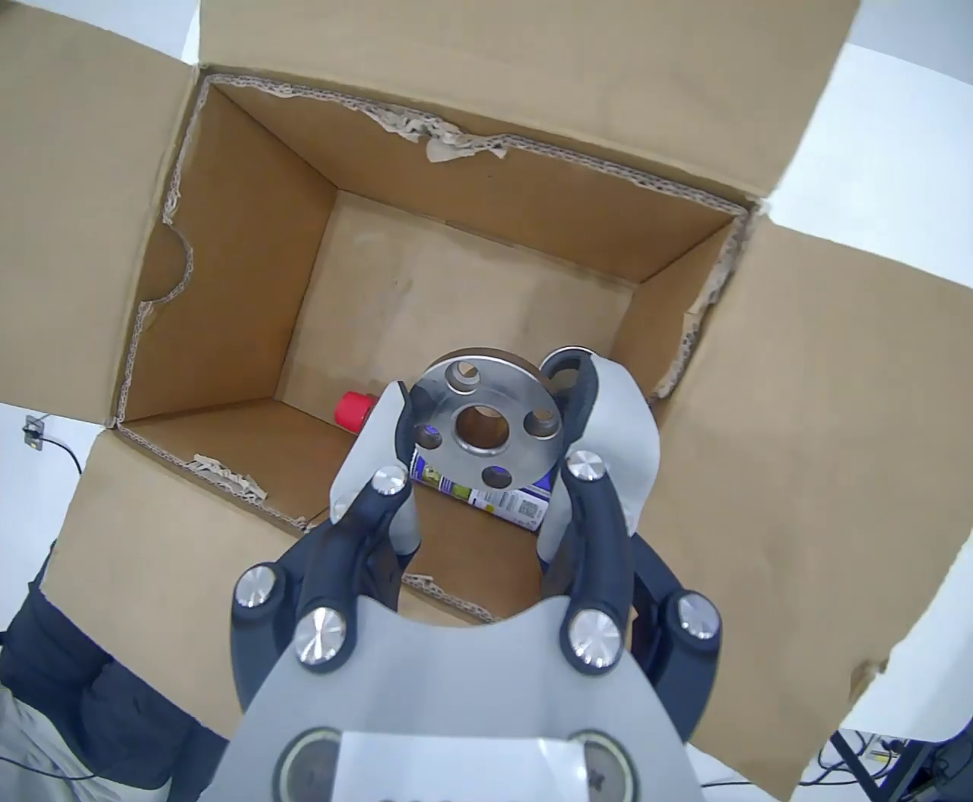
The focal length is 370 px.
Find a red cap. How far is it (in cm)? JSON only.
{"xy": [351, 411], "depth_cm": 30.6}
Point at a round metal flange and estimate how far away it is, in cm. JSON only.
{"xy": [504, 386], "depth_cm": 14.0}
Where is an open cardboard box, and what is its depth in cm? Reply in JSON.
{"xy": [486, 190], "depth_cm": 22.4}
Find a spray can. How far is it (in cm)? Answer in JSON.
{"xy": [502, 502], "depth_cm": 27.7}
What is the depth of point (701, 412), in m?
0.162
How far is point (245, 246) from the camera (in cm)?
27.7
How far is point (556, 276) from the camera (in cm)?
31.2
